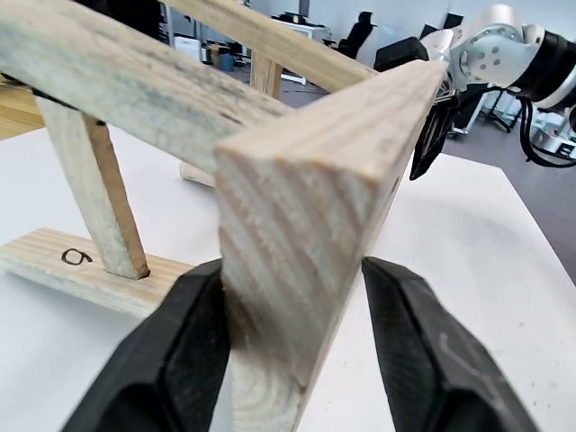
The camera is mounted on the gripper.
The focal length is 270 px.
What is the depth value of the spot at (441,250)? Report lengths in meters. Roughly 0.312 meters from the viewpoint.
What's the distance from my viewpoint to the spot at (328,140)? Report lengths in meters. The camera is 0.060 meters from the spot at (328,140).
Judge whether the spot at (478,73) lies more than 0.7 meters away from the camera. No.
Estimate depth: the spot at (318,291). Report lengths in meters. Somewhere near 0.064 meters.
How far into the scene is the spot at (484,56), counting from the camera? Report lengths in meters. The depth is 0.284 meters.
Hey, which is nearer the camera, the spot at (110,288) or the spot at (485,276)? It looks like the spot at (110,288) is nearer.
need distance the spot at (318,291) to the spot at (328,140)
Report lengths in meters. They're about 0.034 meters apart.
